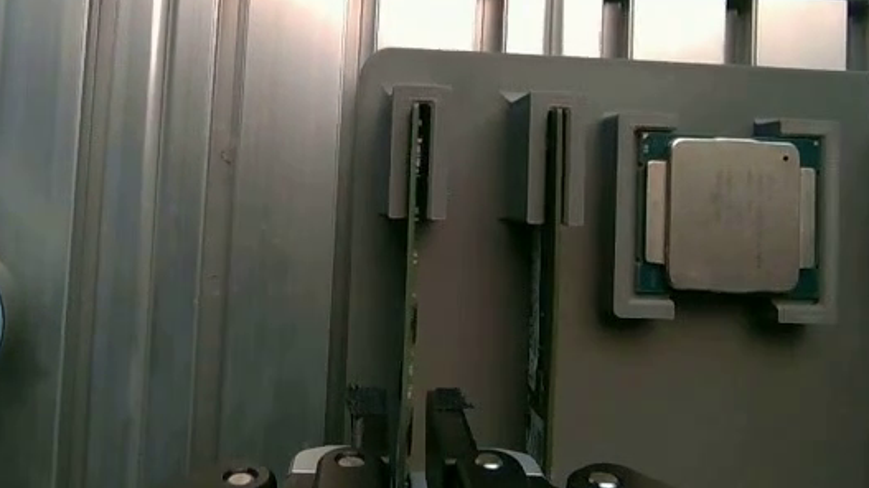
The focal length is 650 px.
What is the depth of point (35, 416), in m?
0.194
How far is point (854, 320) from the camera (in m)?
0.193
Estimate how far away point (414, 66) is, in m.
0.195
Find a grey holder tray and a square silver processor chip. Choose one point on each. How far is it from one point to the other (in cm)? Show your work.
Grey holder tray: at (477, 167), depth ≈ 19.3 cm
Square silver processor chip: at (734, 216), depth ≈ 17.9 cm
Offset across the image ≈ 7.1 cm
Depth offset = 19.3 - 17.9 = 1.4 cm
Straight-line distance = √(offset across the image² + depth offset²) = √(7.1² + 1.4²) = 7.2 cm
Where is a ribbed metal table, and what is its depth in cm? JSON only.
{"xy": [178, 167], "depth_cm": 19.9}
